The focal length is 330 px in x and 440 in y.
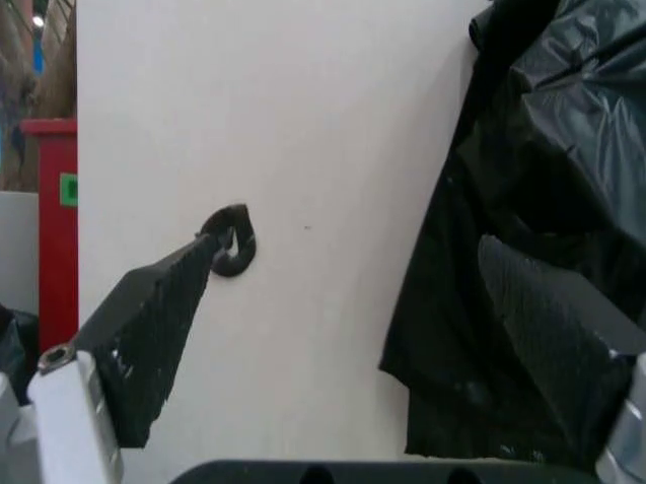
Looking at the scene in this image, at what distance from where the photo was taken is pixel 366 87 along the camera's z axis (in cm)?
37.7

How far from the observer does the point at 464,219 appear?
32.9 centimetres

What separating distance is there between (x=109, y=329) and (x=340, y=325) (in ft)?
1.101

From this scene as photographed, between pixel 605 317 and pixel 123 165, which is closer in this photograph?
pixel 605 317

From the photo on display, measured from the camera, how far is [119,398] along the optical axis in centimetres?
7.3

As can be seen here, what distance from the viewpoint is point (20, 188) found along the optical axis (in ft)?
2.189

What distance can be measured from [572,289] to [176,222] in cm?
38.6

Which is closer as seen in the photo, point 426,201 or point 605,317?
point 605,317

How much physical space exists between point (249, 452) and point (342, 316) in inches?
6.90

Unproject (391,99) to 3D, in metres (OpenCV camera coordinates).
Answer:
(0.080, -0.123, 0.378)

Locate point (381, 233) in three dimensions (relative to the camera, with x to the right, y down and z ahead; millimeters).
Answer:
(70, -7, 390)

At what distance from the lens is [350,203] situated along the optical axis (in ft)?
1.269

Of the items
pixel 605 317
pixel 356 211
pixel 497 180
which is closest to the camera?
pixel 605 317

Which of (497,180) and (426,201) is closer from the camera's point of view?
(497,180)

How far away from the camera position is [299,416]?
40.4 cm

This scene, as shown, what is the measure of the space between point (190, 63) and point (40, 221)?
14.56 inches

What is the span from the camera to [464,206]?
1.075 feet

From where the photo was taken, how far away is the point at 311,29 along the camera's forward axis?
370 millimetres

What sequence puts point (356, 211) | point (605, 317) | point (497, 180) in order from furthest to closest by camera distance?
point (356, 211)
point (497, 180)
point (605, 317)

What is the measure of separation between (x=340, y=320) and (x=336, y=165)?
138mm

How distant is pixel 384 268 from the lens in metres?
0.393

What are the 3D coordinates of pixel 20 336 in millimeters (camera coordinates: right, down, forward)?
(-504, 118, 537)

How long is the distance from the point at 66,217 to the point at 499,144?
2.028ft
